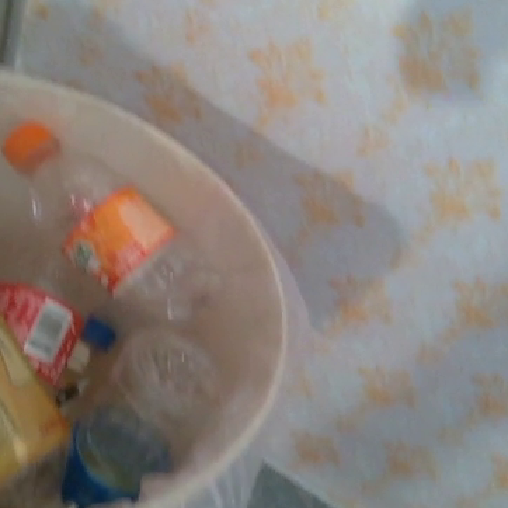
**Question:** Taking the point where the gripper's fingers meet when closed as the origin, give the x, y, z location of the bottle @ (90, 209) in millimeters along the camera axes, x right, y down, z forward.
**Answer:** (-91, -74, 249)

